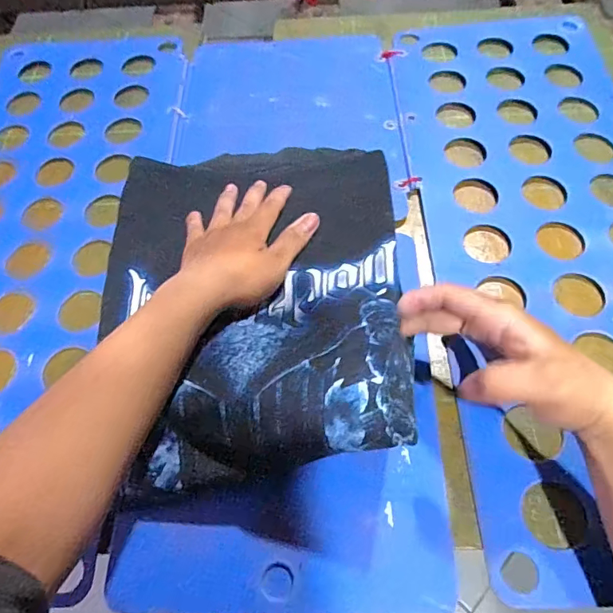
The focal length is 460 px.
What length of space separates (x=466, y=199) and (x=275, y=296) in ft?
0.690

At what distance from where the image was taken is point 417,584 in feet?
0.956

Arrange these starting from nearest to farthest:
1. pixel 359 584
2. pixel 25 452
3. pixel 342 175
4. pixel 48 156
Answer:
pixel 25 452, pixel 359 584, pixel 342 175, pixel 48 156

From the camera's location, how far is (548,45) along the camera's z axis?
52.0cm

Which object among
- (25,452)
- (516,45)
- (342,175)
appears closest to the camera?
(25,452)

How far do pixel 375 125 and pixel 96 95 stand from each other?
1.024 ft

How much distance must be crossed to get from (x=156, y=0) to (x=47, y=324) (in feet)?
1.652

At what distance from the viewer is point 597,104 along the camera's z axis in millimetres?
478

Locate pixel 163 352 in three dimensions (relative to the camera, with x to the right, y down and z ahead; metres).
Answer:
(-0.087, 0.028, 0.281)

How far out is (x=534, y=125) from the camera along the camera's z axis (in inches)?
18.32

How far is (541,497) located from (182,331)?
260 mm

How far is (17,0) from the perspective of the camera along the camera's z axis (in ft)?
2.012

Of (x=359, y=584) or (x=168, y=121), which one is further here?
(x=168, y=121)

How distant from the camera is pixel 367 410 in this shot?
0.813 ft

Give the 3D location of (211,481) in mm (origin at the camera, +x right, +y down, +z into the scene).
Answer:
(-62, 113, 300)

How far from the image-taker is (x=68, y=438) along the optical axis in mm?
240

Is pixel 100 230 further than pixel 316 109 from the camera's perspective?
No

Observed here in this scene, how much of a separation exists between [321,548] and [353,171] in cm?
29.7

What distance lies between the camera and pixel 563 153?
0.446 m

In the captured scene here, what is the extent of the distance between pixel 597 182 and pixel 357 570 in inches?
15.35

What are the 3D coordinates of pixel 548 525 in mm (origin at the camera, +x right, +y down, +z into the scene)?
(156, 141, 300)

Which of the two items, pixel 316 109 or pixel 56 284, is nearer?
pixel 56 284

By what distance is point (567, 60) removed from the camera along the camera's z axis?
509 mm
